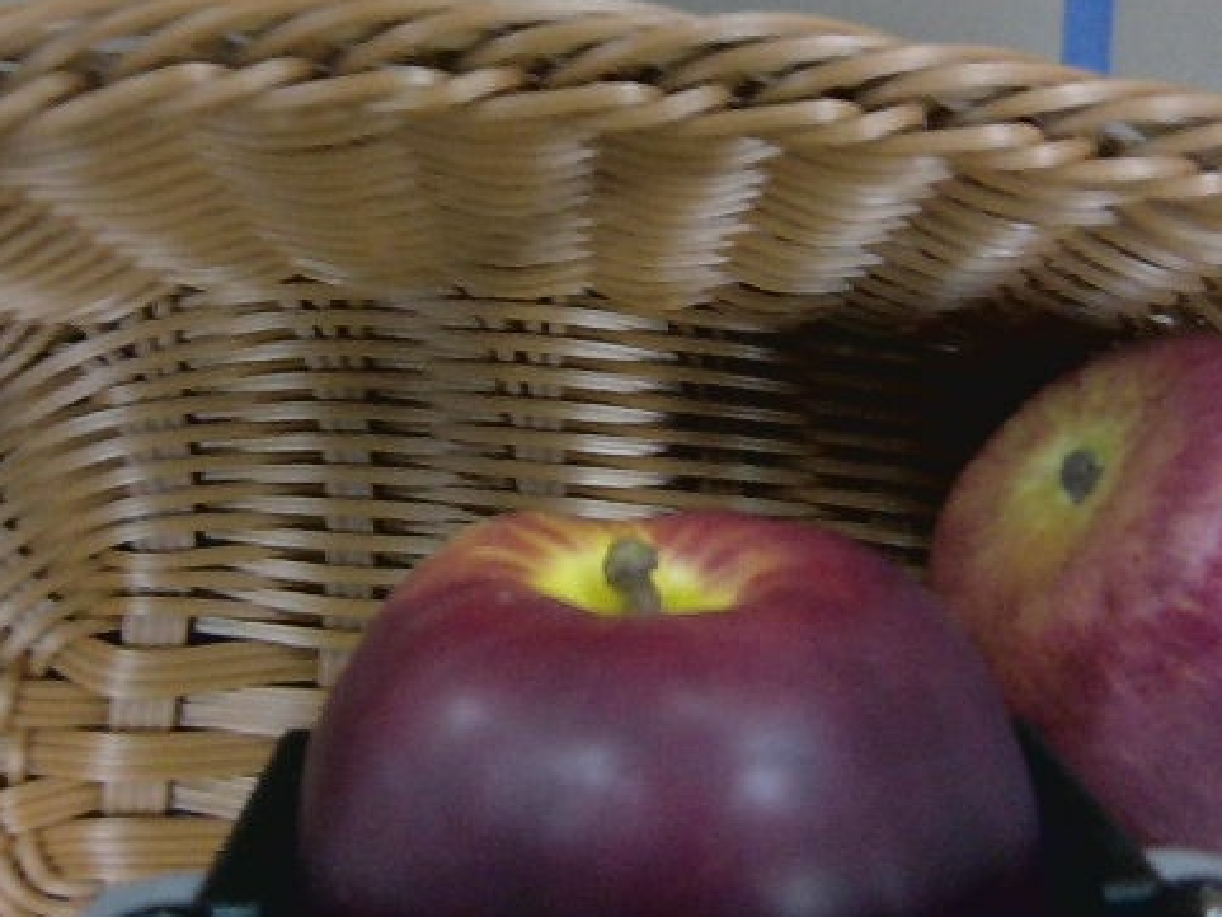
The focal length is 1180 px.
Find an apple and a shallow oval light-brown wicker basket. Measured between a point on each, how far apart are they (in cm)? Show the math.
Apple: at (689, 730), depth ~ 13.1 cm
Shallow oval light-brown wicker basket: at (168, 301), depth ~ 19.3 cm
Gap in the image plane ~ 9.2 cm
Depth gap = 19.3 - 13.1 = 6.2 cm
Distance = sqrt(gap in the image plane**2 + depth gap**2) = sqrt(9.2**2 + 6.2**2) = 11.1 cm
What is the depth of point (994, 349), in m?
0.201
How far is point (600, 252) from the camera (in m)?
0.183
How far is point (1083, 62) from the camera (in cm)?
22.9
